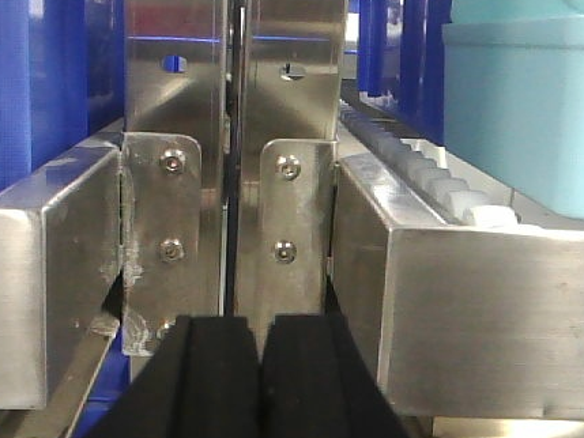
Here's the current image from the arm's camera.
the steel uprights located at (236, 101) camera range: 321 millimetres.
the spot at pixel (315, 325) range from camera: 111 millimetres.
the spot at pixel (545, 267) z distance from camera: 239 millimetres.
closest between the spot at pixel (33, 335) and the spot at pixel (240, 338): The spot at pixel (240, 338).
the spot at pixel (82, 298) observed depth: 269 millimetres.
